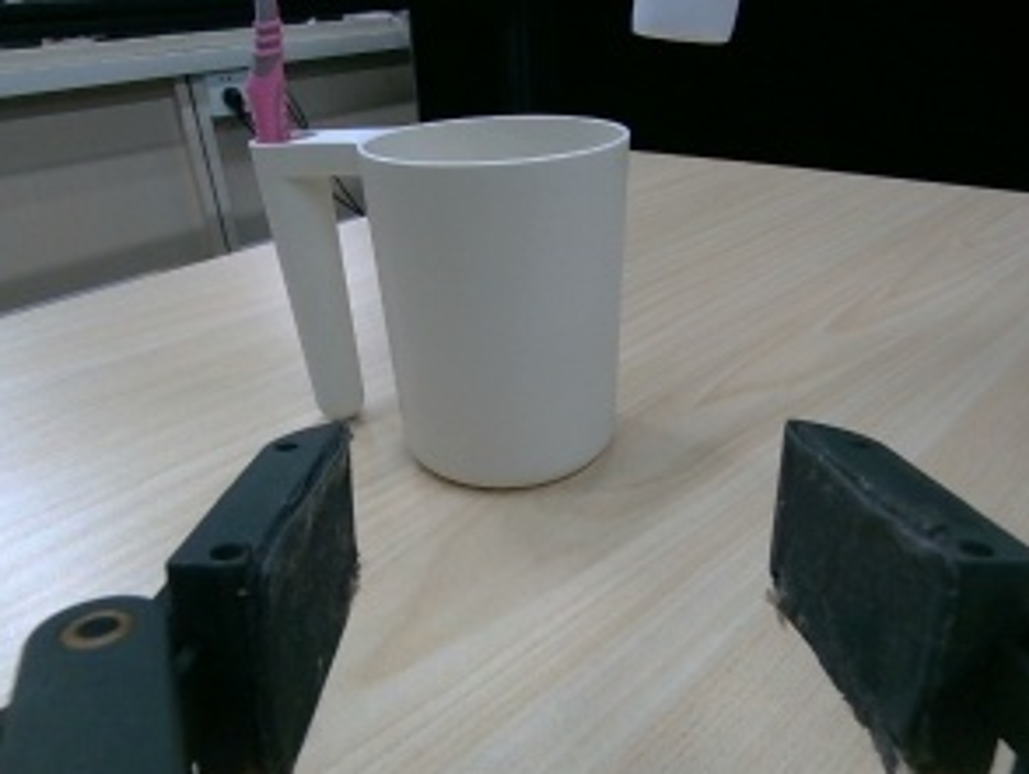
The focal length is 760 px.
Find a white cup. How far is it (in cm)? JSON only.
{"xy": [495, 190], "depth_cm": 18.3}
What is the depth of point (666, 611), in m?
0.185
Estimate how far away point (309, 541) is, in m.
0.081
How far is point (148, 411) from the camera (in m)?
0.297
